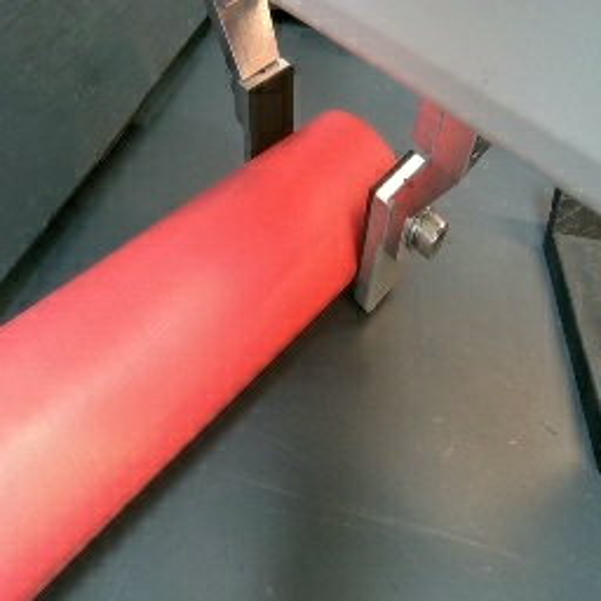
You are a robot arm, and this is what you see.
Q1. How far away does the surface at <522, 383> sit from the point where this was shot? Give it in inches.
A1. 5.0 inches

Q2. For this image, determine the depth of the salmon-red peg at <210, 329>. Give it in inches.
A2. 4.1 inches

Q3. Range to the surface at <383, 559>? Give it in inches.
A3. 3.9 inches

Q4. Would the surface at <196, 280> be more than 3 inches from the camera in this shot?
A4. yep

